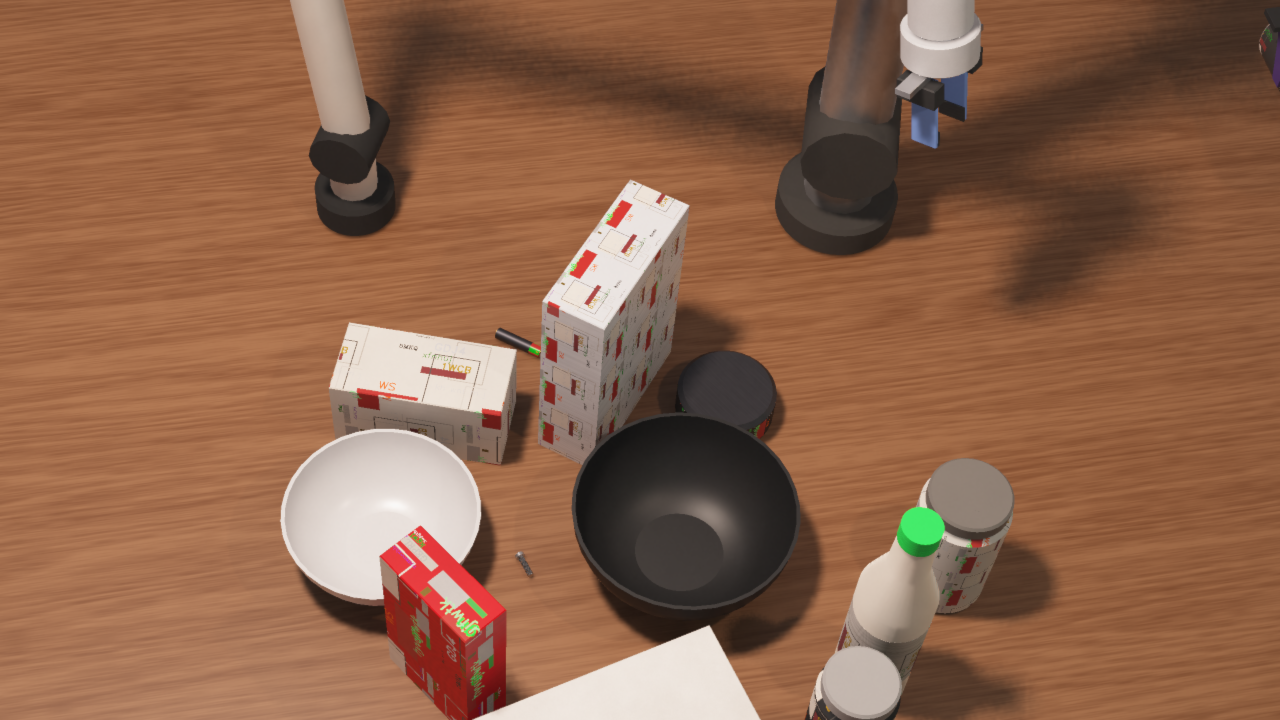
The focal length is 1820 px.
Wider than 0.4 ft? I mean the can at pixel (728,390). no
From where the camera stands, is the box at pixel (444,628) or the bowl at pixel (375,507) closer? box
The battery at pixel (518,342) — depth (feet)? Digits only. 5.2
